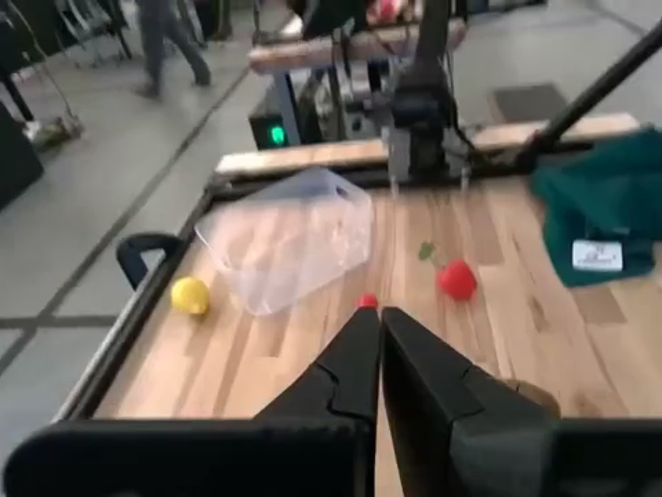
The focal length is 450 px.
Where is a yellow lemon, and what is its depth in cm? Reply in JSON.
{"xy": [191, 294], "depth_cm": 54.0}
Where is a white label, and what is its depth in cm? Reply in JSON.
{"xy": [597, 256], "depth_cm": 52.1}
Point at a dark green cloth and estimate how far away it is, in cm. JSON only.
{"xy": [628, 195], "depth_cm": 52.7}
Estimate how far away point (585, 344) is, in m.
0.435
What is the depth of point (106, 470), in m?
0.035
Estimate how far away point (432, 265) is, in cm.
56.5
